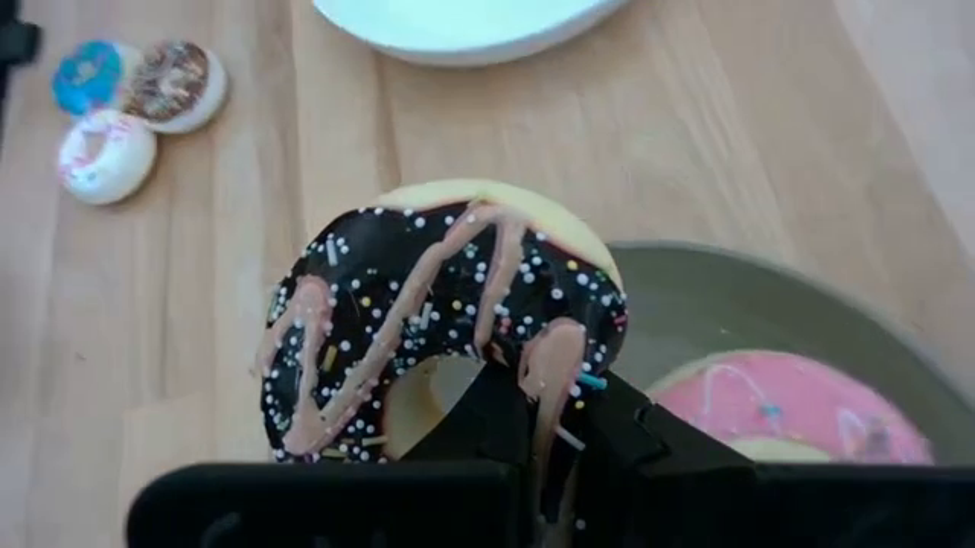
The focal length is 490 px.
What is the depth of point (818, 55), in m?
0.177
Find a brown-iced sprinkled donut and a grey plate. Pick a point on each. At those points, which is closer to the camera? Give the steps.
Brown-iced sprinkled donut: pixel (462, 268), depth: about 8.6 cm
Grey plate: pixel (716, 302), depth: about 15.4 cm
Compare the depths: 8.6 < 15.4
Closer: brown-iced sprinkled donut
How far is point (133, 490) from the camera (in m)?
0.196
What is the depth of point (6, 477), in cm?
21.1
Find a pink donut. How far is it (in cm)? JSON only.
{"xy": [764, 398], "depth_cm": 11.4}
